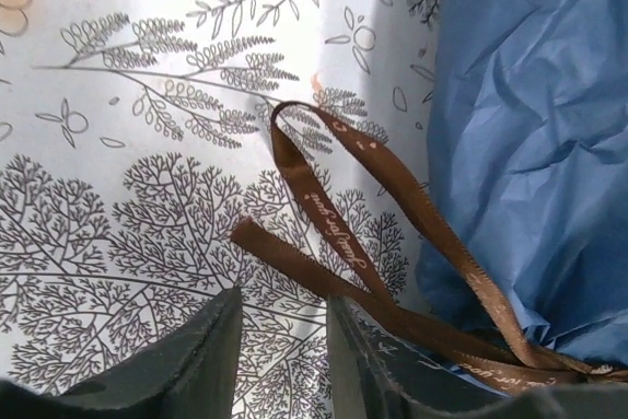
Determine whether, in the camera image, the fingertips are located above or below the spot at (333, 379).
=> above
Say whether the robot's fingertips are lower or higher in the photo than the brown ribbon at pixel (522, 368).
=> higher
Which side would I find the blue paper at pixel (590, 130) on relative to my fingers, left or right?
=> right
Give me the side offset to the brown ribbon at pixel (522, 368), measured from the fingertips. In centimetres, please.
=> right by 6.9 centimetres
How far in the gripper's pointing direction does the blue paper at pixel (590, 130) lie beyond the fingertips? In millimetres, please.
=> 21 millimetres
